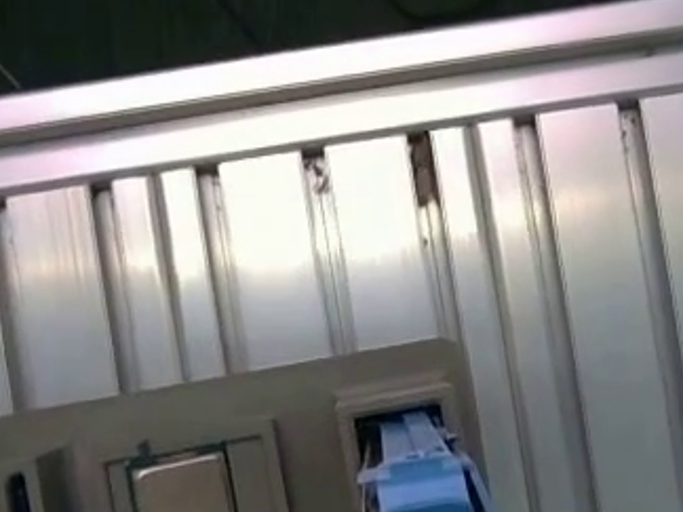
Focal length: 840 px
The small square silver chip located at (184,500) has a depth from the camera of 28.9 cm.
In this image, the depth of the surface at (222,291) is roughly 31.8 cm.
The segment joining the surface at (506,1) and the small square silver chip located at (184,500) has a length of 103.2 cm.
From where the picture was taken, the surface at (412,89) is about 32.0 cm away.
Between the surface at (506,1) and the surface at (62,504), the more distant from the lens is the surface at (506,1).
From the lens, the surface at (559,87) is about 31.4 cm away.
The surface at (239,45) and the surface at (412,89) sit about 91.1 cm from each other.
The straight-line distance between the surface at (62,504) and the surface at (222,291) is 9.4 cm.
